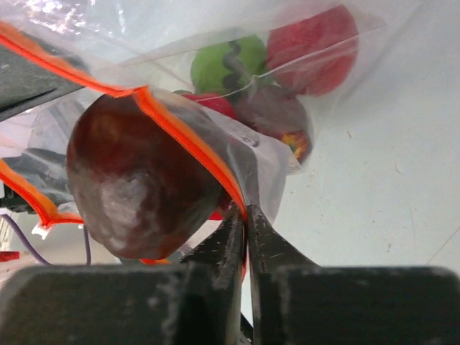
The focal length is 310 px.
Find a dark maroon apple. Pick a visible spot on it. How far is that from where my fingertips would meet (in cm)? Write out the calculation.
Where the fingertips would meet: pixel (245, 209), depth ≈ 14.9 cm
Dark maroon apple: pixel (146, 192), depth ≈ 13.2 cm
Forward = object depth - fingertip depth = 13.2 - 14.9 = -1.7 cm
Right of the fingertips ≈ -4.3 cm
Down from the fingertips ≈ -0.9 cm
Total distance = √(forward² + right² + down²) = √((-1.7)² + (-4.3)² + (-0.9)²) = 4.7 cm
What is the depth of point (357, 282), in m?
0.03
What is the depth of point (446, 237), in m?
0.25
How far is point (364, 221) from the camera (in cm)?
28.9
